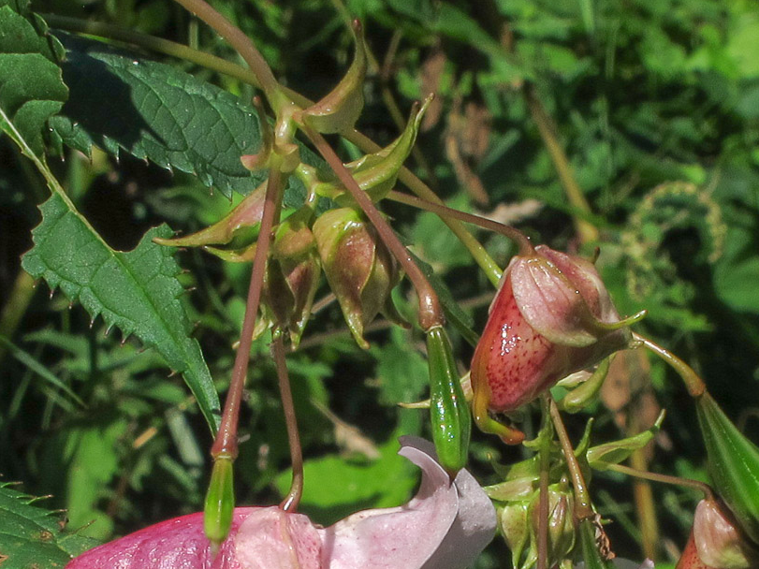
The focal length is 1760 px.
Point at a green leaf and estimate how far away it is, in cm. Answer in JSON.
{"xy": [122, 289], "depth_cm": 16.6}
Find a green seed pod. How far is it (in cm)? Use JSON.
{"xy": [751, 486], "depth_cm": 15.5}
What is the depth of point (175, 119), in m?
0.18
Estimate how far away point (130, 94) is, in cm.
18.4
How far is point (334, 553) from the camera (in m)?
0.14
